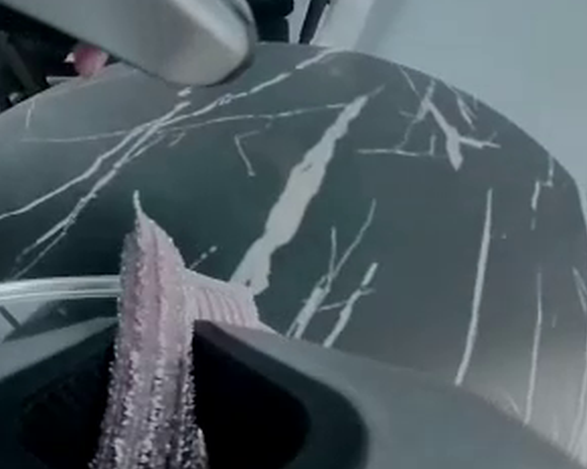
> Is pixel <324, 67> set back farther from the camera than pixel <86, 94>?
Yes
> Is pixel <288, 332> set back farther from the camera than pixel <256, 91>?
No
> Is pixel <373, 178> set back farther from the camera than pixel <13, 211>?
Yes
